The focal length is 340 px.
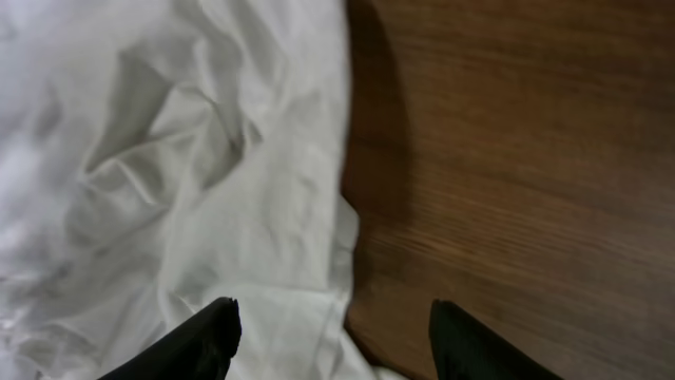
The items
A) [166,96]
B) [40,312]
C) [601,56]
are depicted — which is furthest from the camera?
[40,312]

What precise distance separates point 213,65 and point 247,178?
7.5cm

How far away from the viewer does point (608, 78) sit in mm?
157

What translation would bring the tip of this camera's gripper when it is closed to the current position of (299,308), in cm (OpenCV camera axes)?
(-2.2, 4.1, 12.3)

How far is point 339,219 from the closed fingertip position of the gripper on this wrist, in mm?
108

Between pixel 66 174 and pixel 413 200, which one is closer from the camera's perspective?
pixel 413 200

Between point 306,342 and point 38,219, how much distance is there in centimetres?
24.6

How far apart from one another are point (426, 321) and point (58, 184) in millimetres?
292

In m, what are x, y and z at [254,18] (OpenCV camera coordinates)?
(-0.048, -0.102, 0.204)

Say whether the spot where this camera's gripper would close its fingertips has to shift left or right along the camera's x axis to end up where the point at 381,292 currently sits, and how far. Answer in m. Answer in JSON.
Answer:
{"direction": "right", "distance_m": 0.028}

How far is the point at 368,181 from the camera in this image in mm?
195

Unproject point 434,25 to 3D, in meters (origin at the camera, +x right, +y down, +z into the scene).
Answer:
(0.051, -0.084, 0.176)

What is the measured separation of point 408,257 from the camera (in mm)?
194

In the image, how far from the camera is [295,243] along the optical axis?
0.678 ft

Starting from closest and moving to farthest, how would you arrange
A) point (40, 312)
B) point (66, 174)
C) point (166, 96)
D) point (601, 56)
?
point (601, 56) → point (166, 96) → point (66, 174) → point (40, 312)

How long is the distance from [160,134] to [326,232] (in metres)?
0.135

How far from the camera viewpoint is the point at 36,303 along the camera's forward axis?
293 millimetres

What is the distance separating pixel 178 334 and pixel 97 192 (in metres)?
0.243

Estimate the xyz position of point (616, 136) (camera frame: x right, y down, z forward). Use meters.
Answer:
(0.132, -0.024, 0.159)

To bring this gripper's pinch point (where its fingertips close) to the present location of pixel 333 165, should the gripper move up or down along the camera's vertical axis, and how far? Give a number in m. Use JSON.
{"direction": "up", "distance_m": 0.048}

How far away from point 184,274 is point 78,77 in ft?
0.547

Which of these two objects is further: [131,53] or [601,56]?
[131,53]

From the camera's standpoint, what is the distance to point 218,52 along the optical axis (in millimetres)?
214

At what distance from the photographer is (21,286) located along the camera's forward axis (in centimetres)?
29.6

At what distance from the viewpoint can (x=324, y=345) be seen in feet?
0.709

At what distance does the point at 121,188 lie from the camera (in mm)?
250

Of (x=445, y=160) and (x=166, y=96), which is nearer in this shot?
(x=445, y=160)
